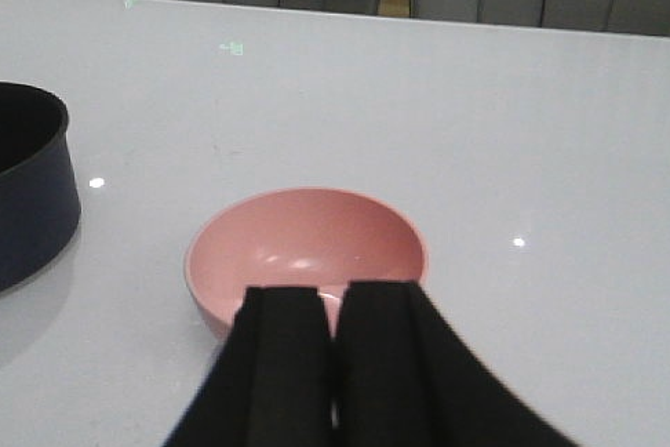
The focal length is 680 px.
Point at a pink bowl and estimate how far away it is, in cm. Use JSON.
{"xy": [316, 237], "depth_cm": 43.4}
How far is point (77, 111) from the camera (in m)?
0.676
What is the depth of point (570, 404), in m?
0.360
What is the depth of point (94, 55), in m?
0.806
